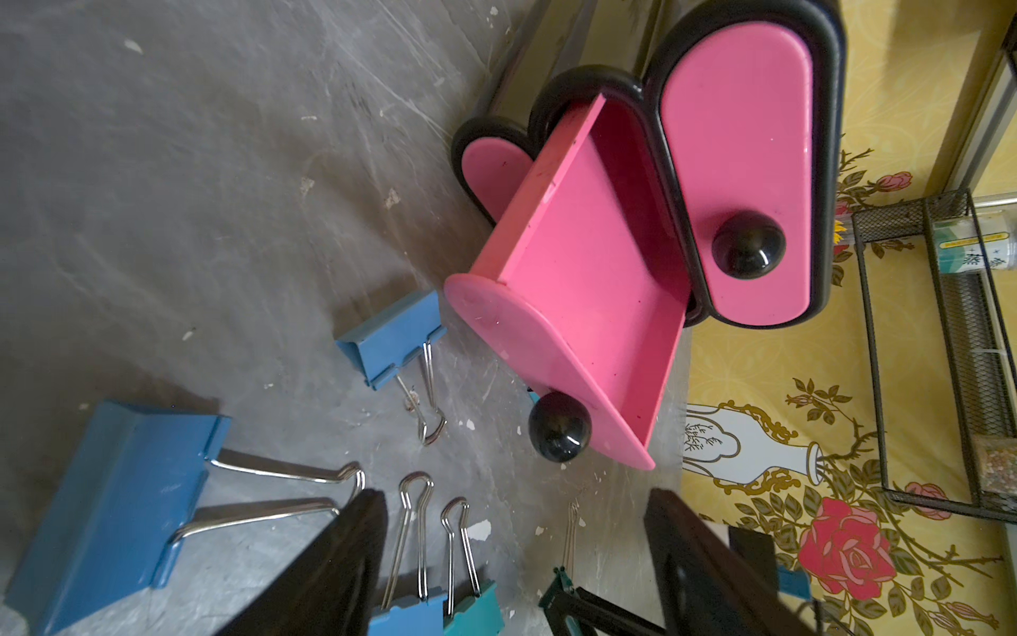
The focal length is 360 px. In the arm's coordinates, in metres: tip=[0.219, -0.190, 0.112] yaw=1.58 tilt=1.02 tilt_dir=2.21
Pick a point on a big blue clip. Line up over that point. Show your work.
Big blue clip: pixel (118, 513)
Going straight down, the gripper lands at: (323, 438)
Offset right in the image ≈ -0.064 m
Offset up in the image ≈ -0.001 m
Image right, in the arm's axes = (cos(yaw), sin(yaw)) = (cos(1.58), sin(1.58)) = (-0.009, 1.000)
Image up, in the arm's axes = (-sin(yaw), cos(yaw)) = (-1.000, -0.009)
Move = offset right × image right + offset up × image up = -0.064 × (-0.009, 1.000) + (-0.001) × (-1.000, -0.009) = (0.002, -0.064) m
Goal = tip + move = (0.219, -0.190) + (0.002, -0.064) = (0.221, -0.254) m
Length of the move = √(0.002² + (-0.064)²) = 0.064 m
Already lined up (within 0.02 m)? 0.064 ≥ 0.02, so no
